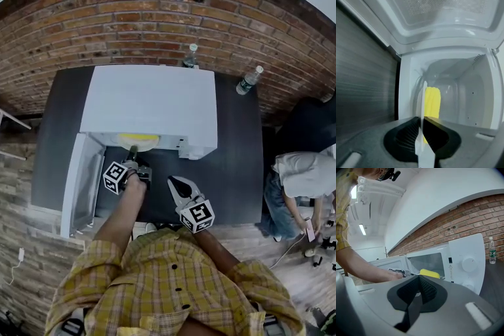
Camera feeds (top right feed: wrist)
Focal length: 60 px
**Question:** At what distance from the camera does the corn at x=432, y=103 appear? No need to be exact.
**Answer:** 14 centimetres.

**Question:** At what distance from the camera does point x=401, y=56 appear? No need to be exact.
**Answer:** 14 centimetres.

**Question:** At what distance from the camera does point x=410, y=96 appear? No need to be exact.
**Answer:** 13 centimetres.

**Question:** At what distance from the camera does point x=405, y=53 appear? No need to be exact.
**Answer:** 14 centimetres.

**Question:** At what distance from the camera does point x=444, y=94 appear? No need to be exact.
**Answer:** 35 centimetres.

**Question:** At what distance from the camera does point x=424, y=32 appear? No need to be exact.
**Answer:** 9 centimetres.

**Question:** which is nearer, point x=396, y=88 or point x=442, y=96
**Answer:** Point x=396, y=88.

